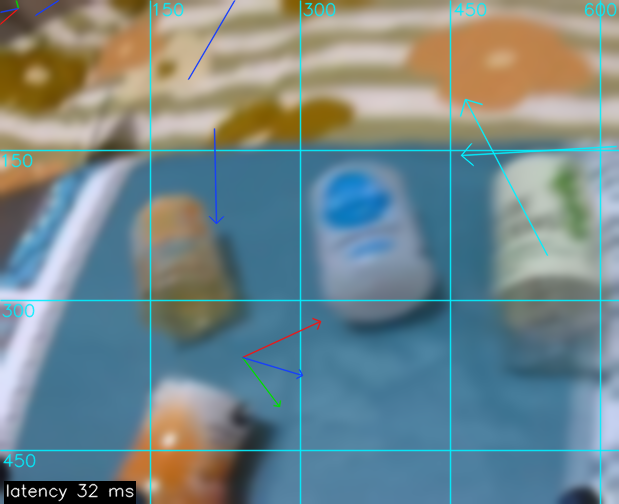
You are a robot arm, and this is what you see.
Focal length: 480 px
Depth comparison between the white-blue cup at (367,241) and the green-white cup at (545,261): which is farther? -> white-blue cup
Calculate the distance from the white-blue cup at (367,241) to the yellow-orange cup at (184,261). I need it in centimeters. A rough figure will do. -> 11
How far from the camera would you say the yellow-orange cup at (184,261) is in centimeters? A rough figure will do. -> 28
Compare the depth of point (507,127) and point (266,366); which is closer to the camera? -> point (266,366)
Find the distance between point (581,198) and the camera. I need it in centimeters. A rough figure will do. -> 22
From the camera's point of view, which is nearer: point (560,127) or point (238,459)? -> point (238,459)
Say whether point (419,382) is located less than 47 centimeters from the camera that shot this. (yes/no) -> Yes
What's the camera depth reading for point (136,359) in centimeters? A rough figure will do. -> 32
